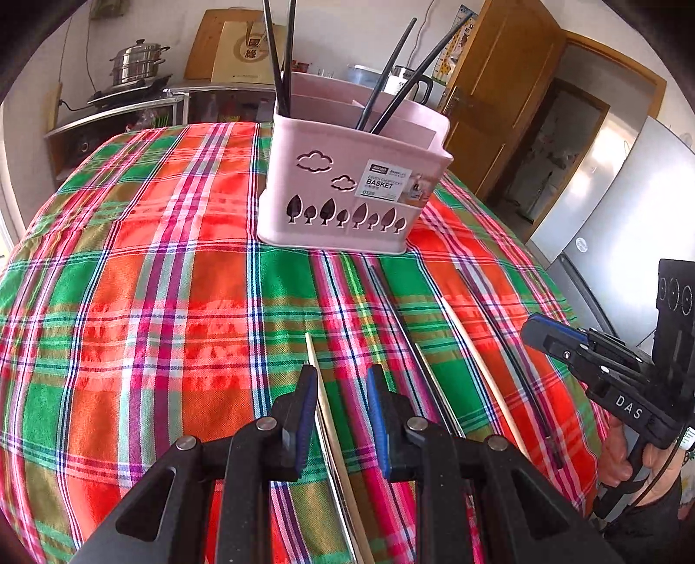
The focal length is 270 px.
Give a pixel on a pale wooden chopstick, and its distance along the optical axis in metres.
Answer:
[324,417], 0.142 metres

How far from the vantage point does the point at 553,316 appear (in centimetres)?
28.8

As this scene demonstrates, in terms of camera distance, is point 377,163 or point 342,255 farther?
point 342,255

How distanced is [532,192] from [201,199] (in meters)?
4.229

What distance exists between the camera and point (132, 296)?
0.477ft

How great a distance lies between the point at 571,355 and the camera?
0.124 m

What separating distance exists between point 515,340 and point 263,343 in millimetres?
240

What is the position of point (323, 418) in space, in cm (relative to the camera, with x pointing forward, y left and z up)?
(14.2, 1.2, -6.5)

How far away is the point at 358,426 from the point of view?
145mm

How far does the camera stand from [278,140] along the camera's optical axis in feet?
0.506

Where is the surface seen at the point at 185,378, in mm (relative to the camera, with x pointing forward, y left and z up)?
(130, 91, -43)

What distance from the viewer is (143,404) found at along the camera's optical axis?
0.363ft

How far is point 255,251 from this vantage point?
0.204 metres

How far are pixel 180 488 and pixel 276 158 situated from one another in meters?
0.193

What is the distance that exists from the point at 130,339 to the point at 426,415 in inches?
7.90

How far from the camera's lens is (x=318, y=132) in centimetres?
15.1

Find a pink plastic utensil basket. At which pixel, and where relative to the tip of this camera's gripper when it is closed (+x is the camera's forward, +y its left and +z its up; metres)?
[348,191], offset (0.066, -0.003, 0.123)

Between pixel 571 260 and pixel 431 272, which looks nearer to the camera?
pixel 431 272

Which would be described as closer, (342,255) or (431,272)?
(342,255)
